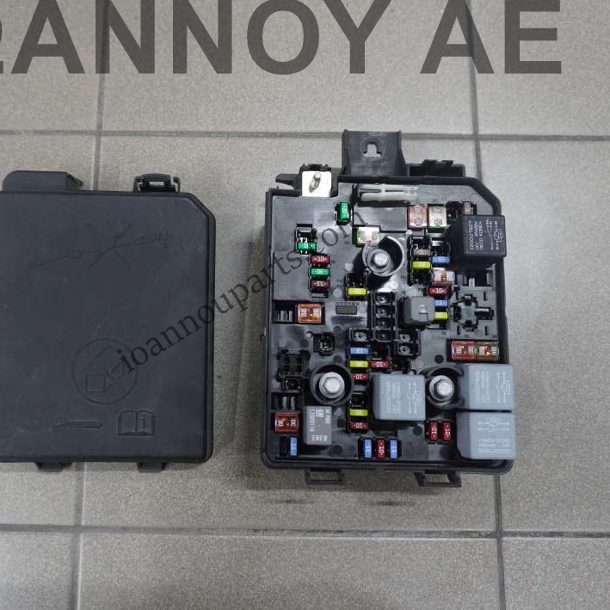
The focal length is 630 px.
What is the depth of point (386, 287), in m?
0.384
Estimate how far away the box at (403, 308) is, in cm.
43.2
